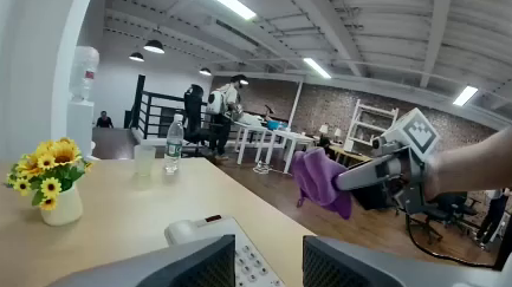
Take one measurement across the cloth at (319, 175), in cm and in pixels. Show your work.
Actual size ≈ 9.5 cm
Opposite edges: (314, 148), (326, 209)
Apparent size = √((326 − 314)² + (209 − 148)²) = 62 px
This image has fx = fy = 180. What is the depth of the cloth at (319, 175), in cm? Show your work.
Depth = focal length × actual size / apparent size = 180 × 9.5 / 62 = 27.6 cm
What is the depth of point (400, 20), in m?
2.01
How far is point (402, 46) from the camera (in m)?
2.63
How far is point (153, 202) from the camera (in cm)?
46.4
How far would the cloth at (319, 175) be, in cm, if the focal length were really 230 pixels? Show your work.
Depth = focal length × actual size / apparent size = 230 × 9.5 / 62 = 35.2 cm
